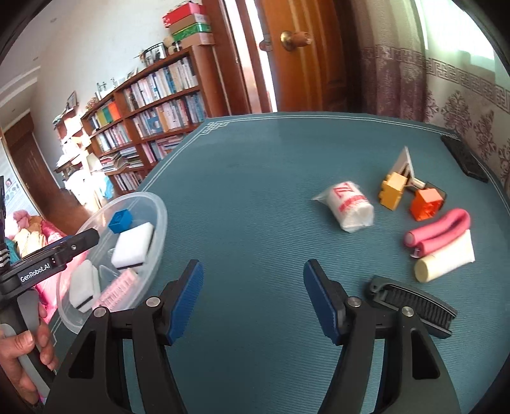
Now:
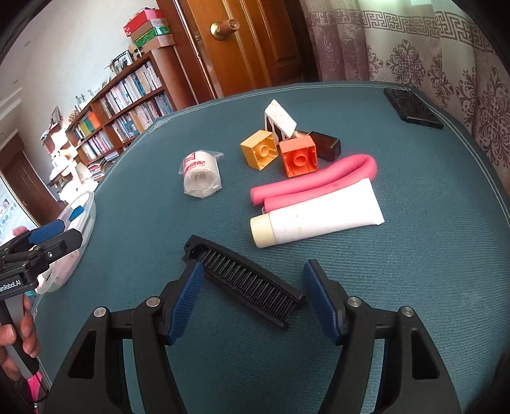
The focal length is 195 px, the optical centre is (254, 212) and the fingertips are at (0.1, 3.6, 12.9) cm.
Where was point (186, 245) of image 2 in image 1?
[373, 286]
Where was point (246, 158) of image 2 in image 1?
[382, 197]
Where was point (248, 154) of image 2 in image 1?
[390, 194]
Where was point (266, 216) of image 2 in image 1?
[432, 257]
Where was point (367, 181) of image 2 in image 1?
[468, 231]
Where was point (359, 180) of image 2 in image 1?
[465, 230]
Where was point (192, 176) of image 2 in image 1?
[361, 212]
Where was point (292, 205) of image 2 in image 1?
[440, 249]
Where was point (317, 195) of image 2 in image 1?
[449, 240]
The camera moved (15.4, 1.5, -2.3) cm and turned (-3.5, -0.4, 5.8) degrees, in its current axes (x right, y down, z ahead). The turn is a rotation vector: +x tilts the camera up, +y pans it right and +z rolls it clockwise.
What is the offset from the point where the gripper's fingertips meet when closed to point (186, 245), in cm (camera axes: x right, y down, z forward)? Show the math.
In image 1: (373, 286)
Lens distortion: too large to triangulate
Depth ~ 14.6 cm
Right of the camera ~ -5.3 cm
Down from the camera ~ 2.6 cm
From the fingertips = (right, down, depth) - fingertips = (-5.3, 2.6, 14.6) - (0.1, 3.6, 12.9) = (-5.4, -1.0, 1.7) cm
Is that point where the fingertips would close? no
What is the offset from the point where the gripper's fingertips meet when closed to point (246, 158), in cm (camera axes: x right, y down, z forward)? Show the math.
In image 1: (382, 197)
Lens distortion: too large to triangulate
Depth ~ 20.4 cm
Right of the camera ~ -0.8 cm
Down from the camera ~ -5.8 cm
From the fingertips = (right, down, depth) - fingertips = (-0.8, -5.8, 20.4) - (0.1, 3.6, 12.9) = (-0.9, -9.4, 7.5) cm
Is that point where the fingertips would close? no
